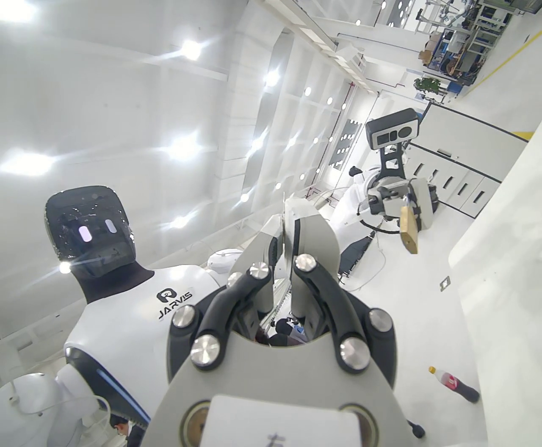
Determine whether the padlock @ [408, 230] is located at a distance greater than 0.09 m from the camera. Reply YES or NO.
YES
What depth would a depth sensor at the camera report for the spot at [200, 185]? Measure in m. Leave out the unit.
3.88
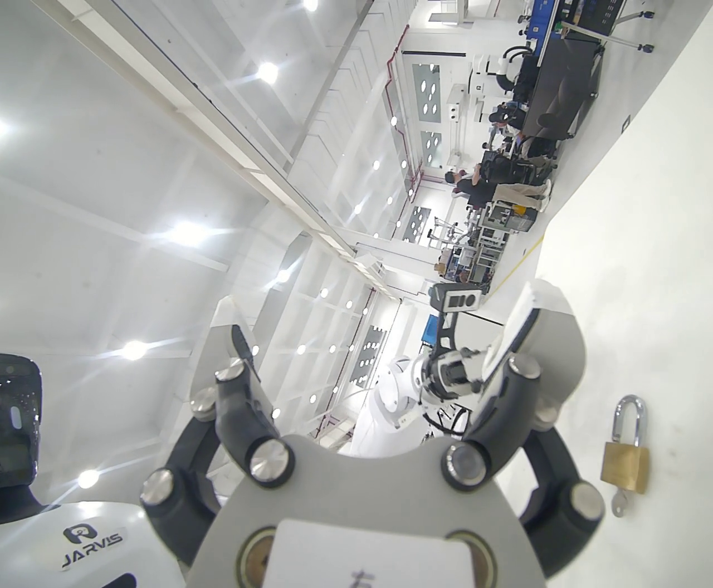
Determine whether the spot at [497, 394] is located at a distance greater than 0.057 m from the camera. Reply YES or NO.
YES
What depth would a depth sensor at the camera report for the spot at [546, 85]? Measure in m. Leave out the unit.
3.10
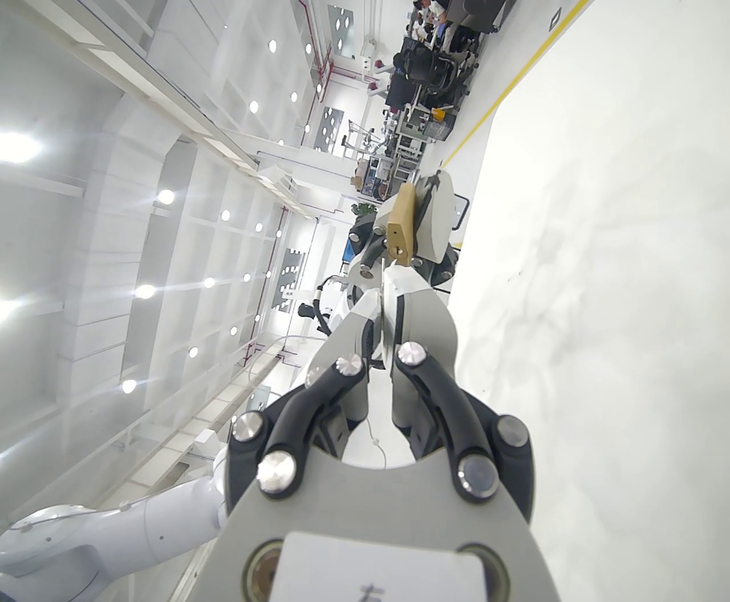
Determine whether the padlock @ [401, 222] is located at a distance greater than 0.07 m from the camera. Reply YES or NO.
YES
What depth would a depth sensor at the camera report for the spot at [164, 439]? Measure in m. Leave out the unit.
4.21
